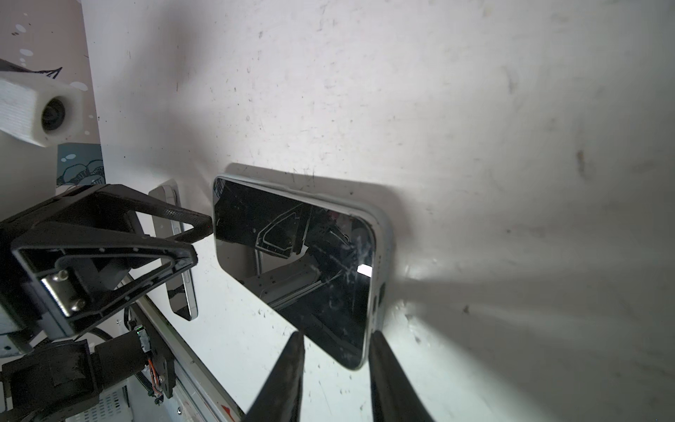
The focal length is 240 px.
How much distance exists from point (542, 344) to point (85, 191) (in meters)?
0.285

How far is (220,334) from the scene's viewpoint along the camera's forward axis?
0.775ft

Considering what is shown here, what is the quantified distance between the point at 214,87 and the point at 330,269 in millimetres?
158

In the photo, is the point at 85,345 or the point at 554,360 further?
the point at 85,345

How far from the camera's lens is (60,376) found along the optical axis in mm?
308

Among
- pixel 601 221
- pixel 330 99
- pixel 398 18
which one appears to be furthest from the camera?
pixel 330 99

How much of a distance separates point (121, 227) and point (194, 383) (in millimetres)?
237

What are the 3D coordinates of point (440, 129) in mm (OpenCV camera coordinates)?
(38, -27, 87)

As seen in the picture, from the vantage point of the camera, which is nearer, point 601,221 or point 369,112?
point 601,221

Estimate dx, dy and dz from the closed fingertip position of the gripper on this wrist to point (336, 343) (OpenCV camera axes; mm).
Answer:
(1, 14, 25)

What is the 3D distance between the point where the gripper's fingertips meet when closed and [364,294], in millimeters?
23

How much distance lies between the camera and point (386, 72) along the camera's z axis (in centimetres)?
9.6

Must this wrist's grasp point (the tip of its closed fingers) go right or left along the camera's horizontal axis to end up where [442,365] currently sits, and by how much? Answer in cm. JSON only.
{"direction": "right", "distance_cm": 4.6}

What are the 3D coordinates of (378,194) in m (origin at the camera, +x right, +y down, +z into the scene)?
(0.019, -0.005, 0.107)

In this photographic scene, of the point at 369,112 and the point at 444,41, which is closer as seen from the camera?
the point at 444,41

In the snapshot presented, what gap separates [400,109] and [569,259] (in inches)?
2.82

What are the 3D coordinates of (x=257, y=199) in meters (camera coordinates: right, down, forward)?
(-0.049, -0.005, 0.147)

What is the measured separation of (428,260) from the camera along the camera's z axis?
0.098m

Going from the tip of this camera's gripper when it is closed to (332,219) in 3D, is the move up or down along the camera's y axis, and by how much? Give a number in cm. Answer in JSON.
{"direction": "up", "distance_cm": 4.5}

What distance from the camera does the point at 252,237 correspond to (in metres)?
0.157

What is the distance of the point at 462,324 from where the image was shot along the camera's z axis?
94mm

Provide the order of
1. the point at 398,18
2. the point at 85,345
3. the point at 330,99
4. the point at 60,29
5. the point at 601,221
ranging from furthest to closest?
the point at 60,29 → the point at 85,345 → the point at 330,99 → the point at 398,18 → the point at 601,221

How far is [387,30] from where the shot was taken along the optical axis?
94 mm

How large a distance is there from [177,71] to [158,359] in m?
0.382

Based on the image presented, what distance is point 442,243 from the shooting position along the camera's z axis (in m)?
0.094

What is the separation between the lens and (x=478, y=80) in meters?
0.078

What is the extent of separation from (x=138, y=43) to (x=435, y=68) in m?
0.357
